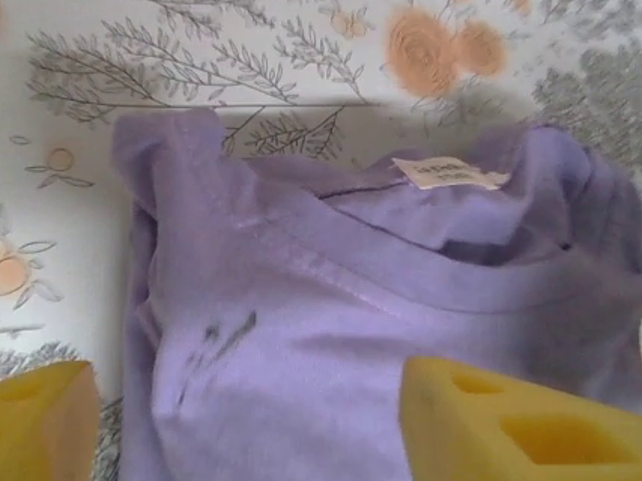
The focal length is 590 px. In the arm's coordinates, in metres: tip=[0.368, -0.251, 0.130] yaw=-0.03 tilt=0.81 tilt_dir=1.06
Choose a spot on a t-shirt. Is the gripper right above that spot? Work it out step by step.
T-shirt: at (354, 319)
Going straight down, the gripper lands at: (96, 352)
Gap right in the image ~ 0.062 m
Gap up in the image ~ 0.010 m
Image right, in the arm's axes = (cos(yaw), sin(yaw)) = (cos(-0.03), sin(-0.03)) = (1.000, -0.030)
Image up, in the arm's axes = (-sin(yaw), cos(yaw)) = (0.030, 1.000)
Move = gap right * image right + gap up * image up = 0.062 * (1.000, -0.030) + 0.010 * (0.030, 1.000) = (0.062, 0.008) m
Goal = tip + move = (0.368, -0.251) + (0.062, 0.008) = (0.430, -0.243) m
Length of the move = sqrt(0.062**2 + 0.008**2) = 0.063 m
Lined up (within 0.02 m)? 0.063 >= 0.02, so no
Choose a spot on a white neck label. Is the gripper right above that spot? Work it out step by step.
White neck label: at (448, 173)
Going straight down, the gripper lands at: (96, 352)
Gap right in the image ~ 0.108 m
Gap up in the image ~ 0.058 m
Image right, in the arm's axes = (cos(yaw), sin(yaw)) = (cos(-0.03), sin(-0.03)) = (1.000, -0.030)
Image up, in the arm's axes = (-sin(yaw), cos(yaw)) = (0.030, 1.000)
Move = gap right * image right + gap up * image up = 0.108 * (1.000, -0.030) + 0.058 * (0.030, 1.000) = (0.110, 0.055) m
Goal = tip + move = (0.368, -0.251) + (0.110, 0.055) = (0.478, -0.196) m
Length of the move = sqrt(0.110**2 + 0.055**2) = 0.123 m
Lined up (within 0.02 m)? 0.123 >= 0.02, so no
